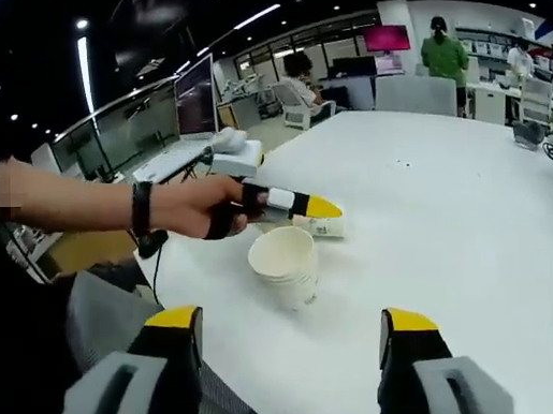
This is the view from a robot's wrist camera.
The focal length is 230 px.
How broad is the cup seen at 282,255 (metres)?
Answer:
0.065
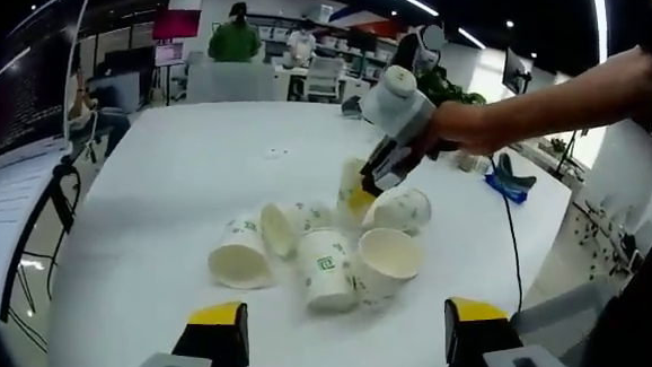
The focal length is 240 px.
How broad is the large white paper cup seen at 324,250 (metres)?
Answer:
0.055
